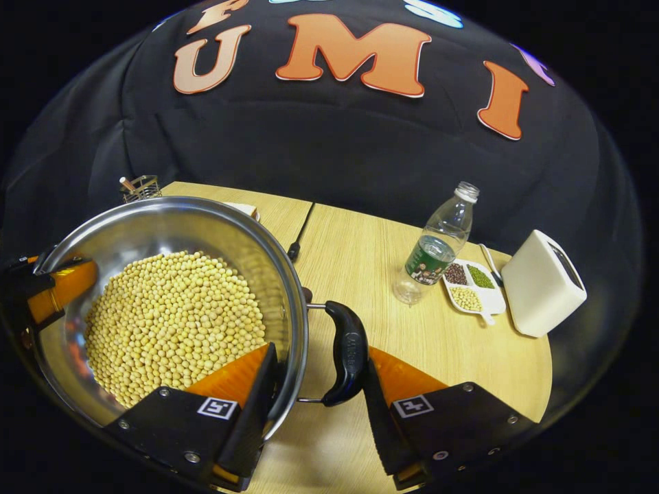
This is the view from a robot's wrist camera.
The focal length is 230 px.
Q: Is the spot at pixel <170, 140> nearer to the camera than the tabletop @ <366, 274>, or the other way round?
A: the tabletop @ <366, 274>
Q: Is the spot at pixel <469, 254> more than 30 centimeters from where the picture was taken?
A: yes
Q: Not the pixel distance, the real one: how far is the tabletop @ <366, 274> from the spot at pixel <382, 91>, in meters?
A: 0.46 meters
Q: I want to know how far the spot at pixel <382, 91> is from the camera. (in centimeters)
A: 37 centimeters
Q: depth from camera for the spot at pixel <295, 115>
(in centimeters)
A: 43 centimeters
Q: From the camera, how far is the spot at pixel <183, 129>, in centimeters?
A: 46 centimeters
